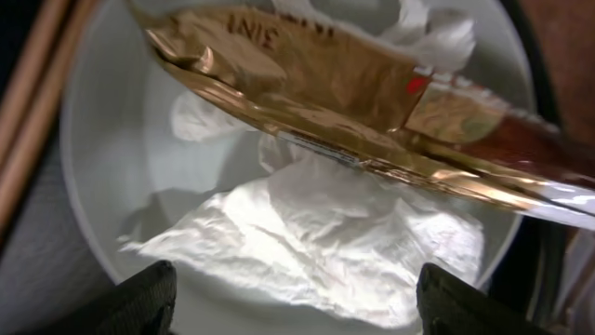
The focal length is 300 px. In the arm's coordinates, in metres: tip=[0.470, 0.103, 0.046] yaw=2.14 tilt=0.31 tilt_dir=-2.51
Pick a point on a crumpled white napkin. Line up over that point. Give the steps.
Crumpled white napkin: pixel (324, 232)
Going straight down, the gripper lands at: (296, 241)
Offset right in the image ≈ 0.012 m
Offset up in the image ≈ 0.005 m
Image right, in the arm's axes = (cos(yaw), sin(yaw)) = (cos(2.14), sin(2.14)) = (-0.539, 0.842)
Image up, in the arm's axes = (-sin(yaw), cos(yaw)) = (-0.842, -0.539)
Move = offset right × image right + offset up × image up = 0.012 × (-0.539, 0.842) + 0.005 × (-0.842, -0.539) = (-0.011, 0.007) m
Target = tip + move = (0.470, 0.103) + (-0.011, 0.007) = (0.459, 0.110) m
Distance to move = √((-0.011)² + 0.007²) = 0.013 m
Lined up already (within 0.02 m)? 0.013 < 0.02, so yes
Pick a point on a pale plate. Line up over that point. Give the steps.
Pale plate: pixel (102, 186)
Going straight down, the gripper lands at: (296, 241)
Offset right in the image ≈ -0.086 m
Offset up in the image ≈ 0.021 m
Image right, in the arm's axes = (cos(yaw), sin(yaw)) = (cos(2.14), sin(2.14)) = (-0.539, 0.842)
Image up, in the arm's axes = (-sin(yaw), cos(yaw)) = (-0.842, -0.539)
Move = offset right × image right + offset up × image up = -0.086 × (-0.539, 0.842) + 0.021 × (-0.842, -0.539) = (0.029, -0.084) m
Target = tip + move = (0.470, 0.103) + (0.029, -0.084) = (0.499, 0.019) m
Distance to move = √(0.029² + (-0.084)²) = 0.089 m
Lined up already (within 0.02 m)? 0.089 ≥ 0.02, so no
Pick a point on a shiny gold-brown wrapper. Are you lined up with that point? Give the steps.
Shiny gold-brown wrapper: pixel (307, 84)
Going straight down, the gripper lands at: (296, 241)
Offset right in the image ≈ 0.004 m
Offset up in the image ≈ 0.062 m
Image right, in the arm's axes = (cos(yaw), sin(yaw)) = (cos(2.14), sin(2.14)) = (-0.539, 0.842)
Image up, in the arm's axes = (-sin(yaw), cos(yaw)) = (-0.842, -0.539)
Move = offset right × image right + offset up × image up = 0.004 × (-0.539, 0.842) + 0.062 × (-0.842, -0.539) = (-0.054, -0.030) m
Target = tip + move = (0.470, 0.103) + (-0.054, -0.030) = (0.416, 0.073) m
Distance to move = √((-0.054)² + (-0.030)²) = 0.062 m
Lined up (within 0.02 m)? 0.062 ≥ 0.02, so no
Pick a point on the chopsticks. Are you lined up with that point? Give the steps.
Chopsticks: pixel (27, 102)
Going straight down, the gripper lands at: (296, 241)
Offset right in the image ≈ -0.126 m
Offset up in the image ≈ 0.058 m
Image right, in the arm's axes = (cos(yaw), sin(yaw)) = (cos(2.14), sin(2.14)) = (-0.539, 0.842)
Image up, in the arm's axes = (-sin(yaw), cos(yaw)) = (-0.842, -0.539)
Move = offset right × image right + offset up × image up = -0.126 × (-0.539, 0.842) + 0.058 × (-0.842, -0.539) = (0.019, -0.137) m
Target = tip + move = (0.470, 0.103) + (0.019, -0.137) = (0.489, -0.034) m
Distance to move = √(0.019² + (-0.137)²) = 0.138 m
Lined up (within 0.02 m)? 0.138 ≥ 0.02, so no
